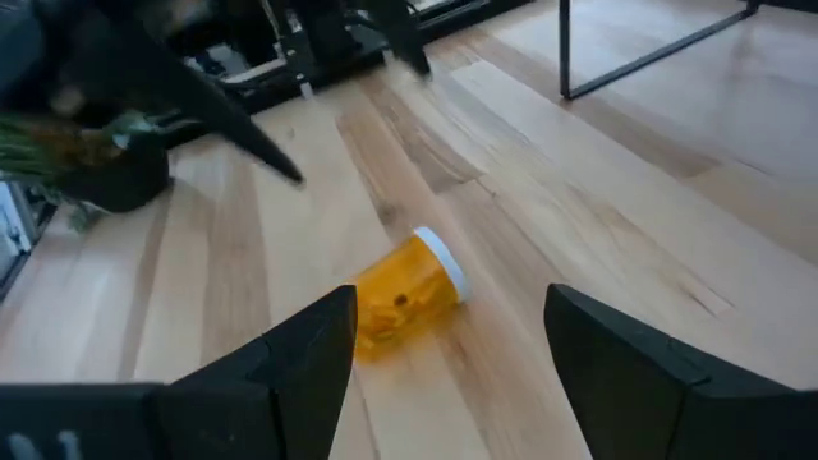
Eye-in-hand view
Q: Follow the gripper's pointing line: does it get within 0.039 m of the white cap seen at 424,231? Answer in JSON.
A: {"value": true}
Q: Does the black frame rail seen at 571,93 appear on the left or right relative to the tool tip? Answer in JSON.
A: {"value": "right"}
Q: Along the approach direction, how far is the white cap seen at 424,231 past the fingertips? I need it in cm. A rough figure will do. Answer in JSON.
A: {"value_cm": 12}
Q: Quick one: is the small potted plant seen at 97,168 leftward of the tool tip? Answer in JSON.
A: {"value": true}
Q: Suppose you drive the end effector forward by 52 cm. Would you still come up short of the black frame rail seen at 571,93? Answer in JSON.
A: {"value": false}
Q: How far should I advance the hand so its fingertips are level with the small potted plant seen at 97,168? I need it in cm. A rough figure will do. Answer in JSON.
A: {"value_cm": 26}
